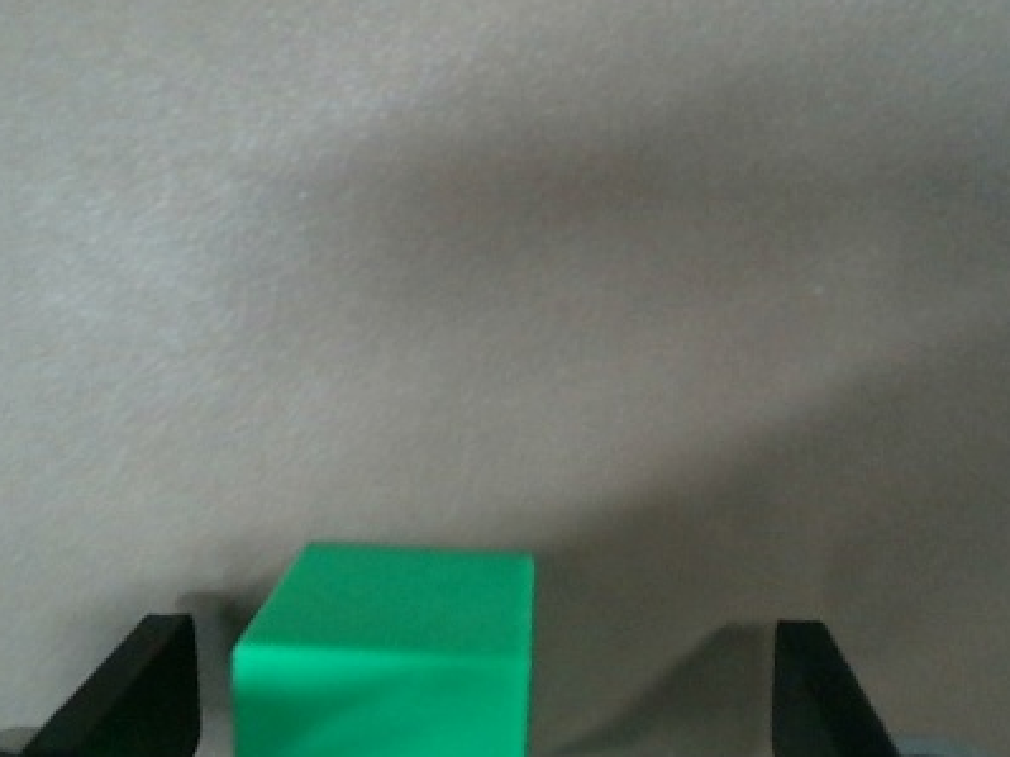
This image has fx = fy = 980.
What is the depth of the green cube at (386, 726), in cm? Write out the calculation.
True size ≈ 3.6 cm
Edge pixels: (236, 726), (527, 726)
Apparent size = 527 - 236 = 291 px
Depth = focal length × true size / apparent size = 980 × 3.6 / 291 = 12.1 cm
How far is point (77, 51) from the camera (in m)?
0.140
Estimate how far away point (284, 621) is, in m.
0.127
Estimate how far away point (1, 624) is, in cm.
15.1
